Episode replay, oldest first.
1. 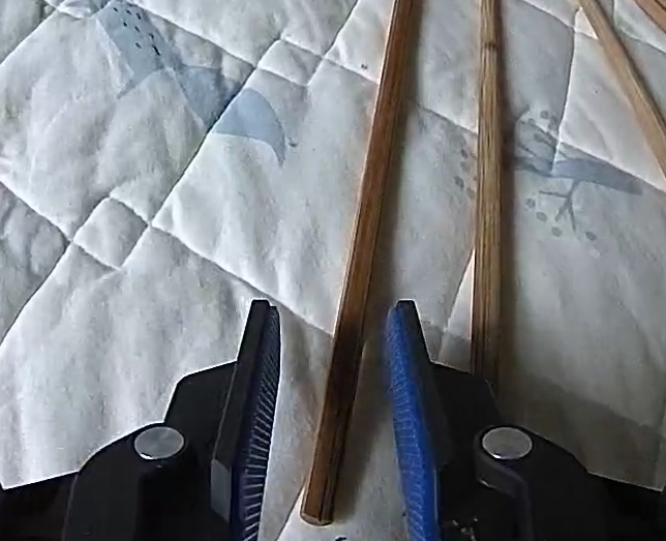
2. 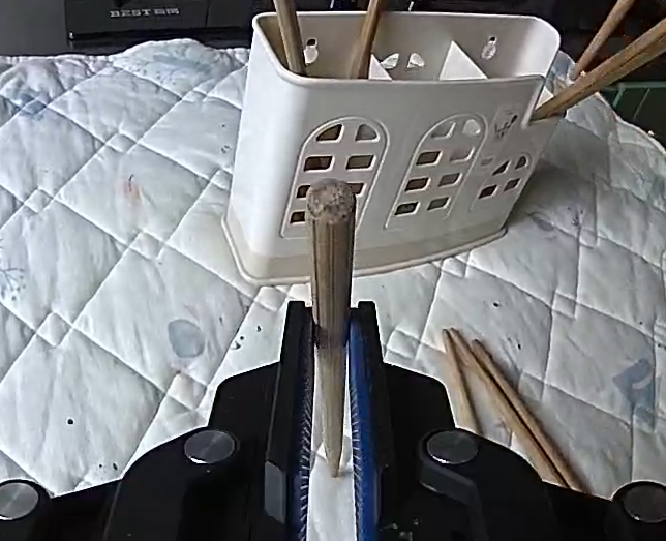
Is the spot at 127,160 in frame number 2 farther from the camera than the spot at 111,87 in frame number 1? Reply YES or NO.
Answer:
YES.
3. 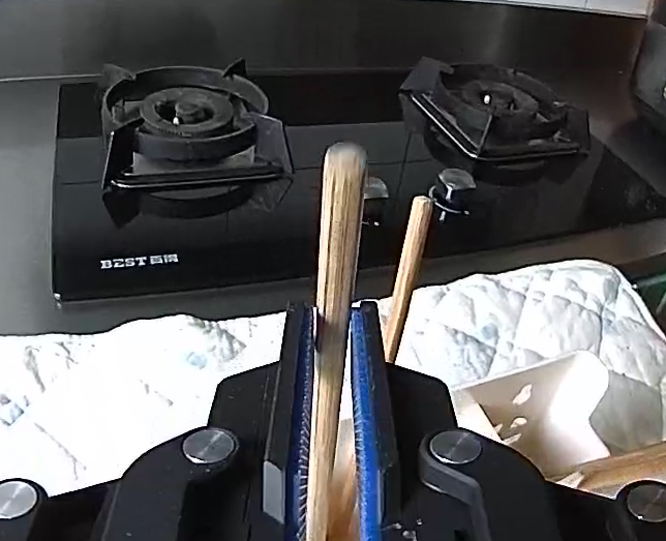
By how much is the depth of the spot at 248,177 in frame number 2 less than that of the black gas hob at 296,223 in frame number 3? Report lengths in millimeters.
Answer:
308 mm.
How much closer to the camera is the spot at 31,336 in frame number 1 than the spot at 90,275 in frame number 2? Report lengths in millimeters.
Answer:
208 mm.
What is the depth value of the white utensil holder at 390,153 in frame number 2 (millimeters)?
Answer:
318 mm.
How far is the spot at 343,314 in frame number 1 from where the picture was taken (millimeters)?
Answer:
149 mm.
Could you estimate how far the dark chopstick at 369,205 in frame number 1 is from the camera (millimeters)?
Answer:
165 mm.
